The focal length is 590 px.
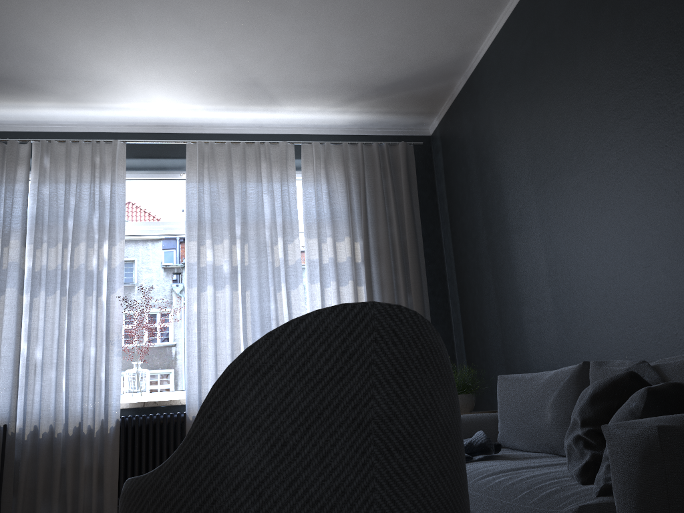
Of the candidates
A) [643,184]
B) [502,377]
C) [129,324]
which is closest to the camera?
[643,184]

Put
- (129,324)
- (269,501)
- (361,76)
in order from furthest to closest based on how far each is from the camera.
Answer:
(129,324) → (361,76) → (269,501)

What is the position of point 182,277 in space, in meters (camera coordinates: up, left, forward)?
(-0.09, 1.27, 4.71)

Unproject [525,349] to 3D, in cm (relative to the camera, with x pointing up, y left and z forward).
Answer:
(-50, -110, 355)

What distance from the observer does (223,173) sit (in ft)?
15.0

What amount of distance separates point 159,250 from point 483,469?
3.32 meters

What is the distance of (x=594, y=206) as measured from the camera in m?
2.83

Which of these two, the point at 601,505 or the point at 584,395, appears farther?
the point at 584,395

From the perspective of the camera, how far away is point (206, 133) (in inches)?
190

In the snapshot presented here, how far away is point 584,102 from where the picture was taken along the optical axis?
2.88 metres

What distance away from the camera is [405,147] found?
4.83 m

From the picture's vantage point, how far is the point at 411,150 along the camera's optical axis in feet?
16.0

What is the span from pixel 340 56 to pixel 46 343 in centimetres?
279

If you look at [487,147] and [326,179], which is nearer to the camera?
[487,147]

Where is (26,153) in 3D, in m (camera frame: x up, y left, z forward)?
(0.83, 2.34, 4.39)

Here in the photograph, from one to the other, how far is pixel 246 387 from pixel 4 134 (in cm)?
461

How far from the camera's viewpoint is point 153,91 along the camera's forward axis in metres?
4.27

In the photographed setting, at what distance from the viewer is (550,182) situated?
127 inches

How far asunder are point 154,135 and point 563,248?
327 centimetres

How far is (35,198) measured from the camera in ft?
14.1

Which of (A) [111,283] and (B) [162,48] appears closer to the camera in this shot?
(B) [162,48]

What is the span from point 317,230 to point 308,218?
0.43 ft

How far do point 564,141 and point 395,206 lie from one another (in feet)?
5.85
